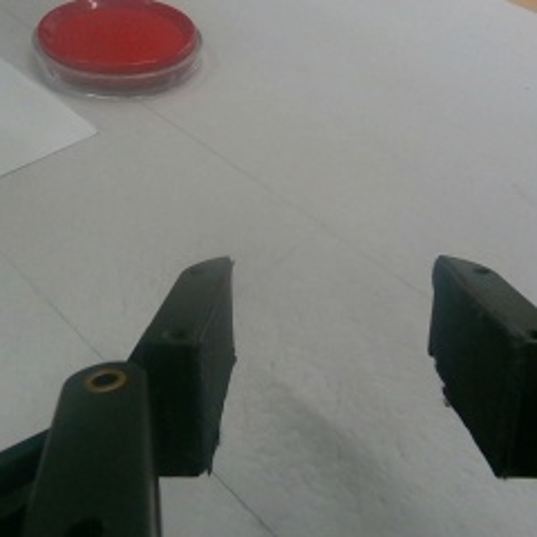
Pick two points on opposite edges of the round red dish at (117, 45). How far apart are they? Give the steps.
Actual size ≈ 7.3 cm
Edge pixels: (36, 46), (198, 46)
Apparent size = 198 − 36 = 162 px
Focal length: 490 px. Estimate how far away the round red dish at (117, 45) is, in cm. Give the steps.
Distance = focal length × actual size / apparent size = 490 × 7.3 / 162 = 22.1 cm
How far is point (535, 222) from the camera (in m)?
0.204
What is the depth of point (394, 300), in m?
0.168
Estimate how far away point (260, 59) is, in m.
0.264
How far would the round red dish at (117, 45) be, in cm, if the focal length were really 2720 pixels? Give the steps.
Distance = focal length × actual size / apparent size = 2720 × 7.3 / 162 = 122.6 cm
